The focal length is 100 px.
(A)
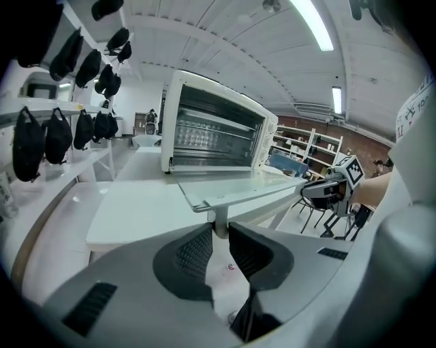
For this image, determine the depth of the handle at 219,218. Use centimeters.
It's about 10.8 cm away.
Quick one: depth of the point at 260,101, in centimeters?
386.3 cm from the camera.
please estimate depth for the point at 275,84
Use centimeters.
The depth is 222.0 cm.
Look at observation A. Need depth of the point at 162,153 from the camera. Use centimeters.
Close to 24.4 cm.
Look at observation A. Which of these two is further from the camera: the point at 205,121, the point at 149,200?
The point at 205,121 is further.
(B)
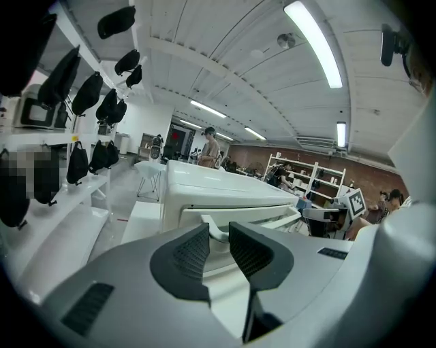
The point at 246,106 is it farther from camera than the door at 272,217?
yes
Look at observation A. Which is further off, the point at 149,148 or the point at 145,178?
The point at 149,148 is further away.
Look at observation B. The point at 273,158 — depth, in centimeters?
The point at 273,158 sits about 423.3 cm away.
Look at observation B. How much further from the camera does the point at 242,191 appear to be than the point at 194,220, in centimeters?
5.2 cm more distance.
